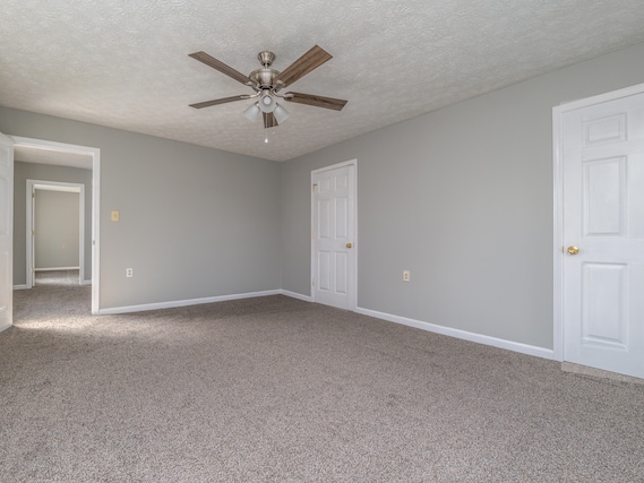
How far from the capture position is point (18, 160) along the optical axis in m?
6.41

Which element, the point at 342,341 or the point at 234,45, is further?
the point at 342,341

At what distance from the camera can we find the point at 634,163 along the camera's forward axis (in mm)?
2385

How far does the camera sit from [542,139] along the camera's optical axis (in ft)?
9.24

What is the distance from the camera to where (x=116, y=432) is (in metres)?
1.69

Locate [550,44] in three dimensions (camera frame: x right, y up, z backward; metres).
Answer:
(1.65, 1.42, -2.39)

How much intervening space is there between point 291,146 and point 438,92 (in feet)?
7.88

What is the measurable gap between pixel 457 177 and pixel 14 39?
12.5 ft

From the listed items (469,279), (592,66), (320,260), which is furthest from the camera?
(320,260)

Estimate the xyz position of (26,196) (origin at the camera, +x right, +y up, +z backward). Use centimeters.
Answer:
(-576, 88, -657)

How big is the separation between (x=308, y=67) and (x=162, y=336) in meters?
2.86

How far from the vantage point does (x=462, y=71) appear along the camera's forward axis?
278 cm

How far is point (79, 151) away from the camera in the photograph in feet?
13.7

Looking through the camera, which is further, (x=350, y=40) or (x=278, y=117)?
(x=278, y=117)

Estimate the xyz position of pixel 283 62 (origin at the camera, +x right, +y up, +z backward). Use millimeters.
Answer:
(-304, 1421, -2653)

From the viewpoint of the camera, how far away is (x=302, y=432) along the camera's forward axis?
170cm

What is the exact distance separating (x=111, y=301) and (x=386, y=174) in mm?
3882

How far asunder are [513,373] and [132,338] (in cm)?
338

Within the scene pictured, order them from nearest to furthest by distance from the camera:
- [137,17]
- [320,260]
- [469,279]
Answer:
[137,17] < [469,279] < [320,260]

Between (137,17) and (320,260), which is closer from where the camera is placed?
(137,17)

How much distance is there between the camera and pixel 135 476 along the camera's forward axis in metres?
1.37

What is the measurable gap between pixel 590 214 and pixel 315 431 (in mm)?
2597

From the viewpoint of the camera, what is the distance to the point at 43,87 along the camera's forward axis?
318 centimetres
